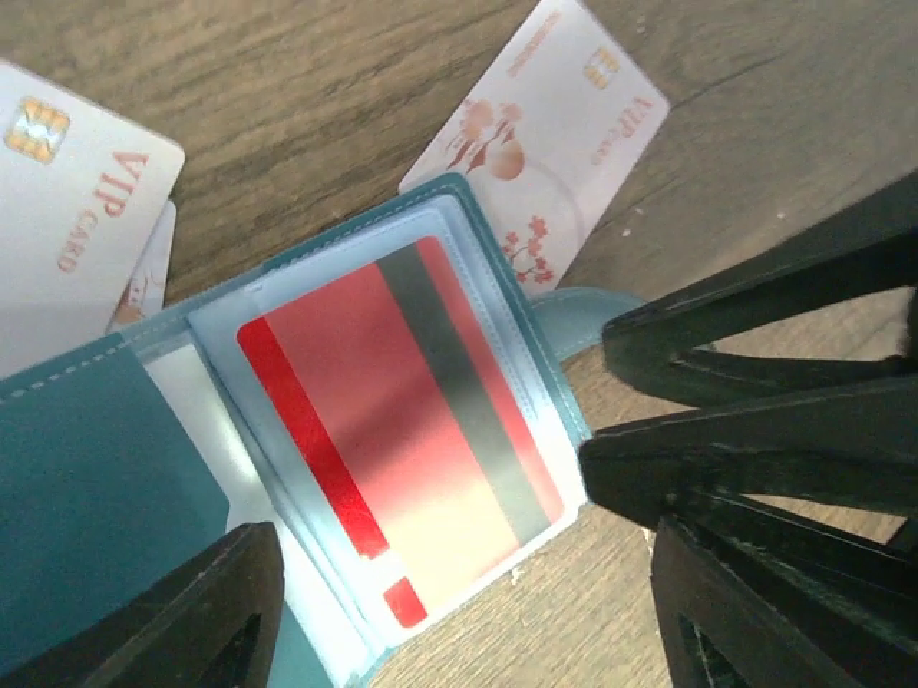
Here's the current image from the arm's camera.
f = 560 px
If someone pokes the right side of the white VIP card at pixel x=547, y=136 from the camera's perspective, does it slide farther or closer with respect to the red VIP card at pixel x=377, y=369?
closer
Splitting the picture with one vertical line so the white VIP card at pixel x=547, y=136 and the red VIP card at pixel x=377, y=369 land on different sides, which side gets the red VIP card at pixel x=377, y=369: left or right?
left
